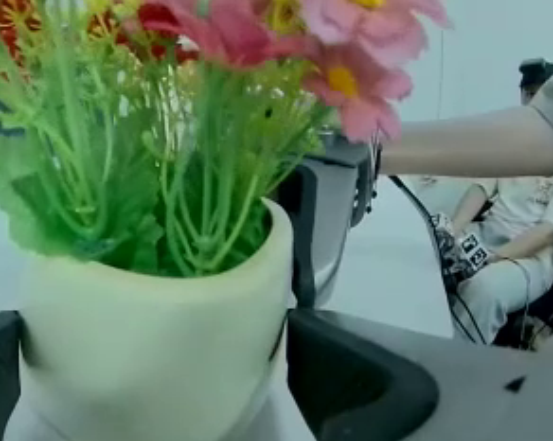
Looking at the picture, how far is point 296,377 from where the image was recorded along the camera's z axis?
3.49 inches

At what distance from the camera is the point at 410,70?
4.795 ft

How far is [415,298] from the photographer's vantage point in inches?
11.72

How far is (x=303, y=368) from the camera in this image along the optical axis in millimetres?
86
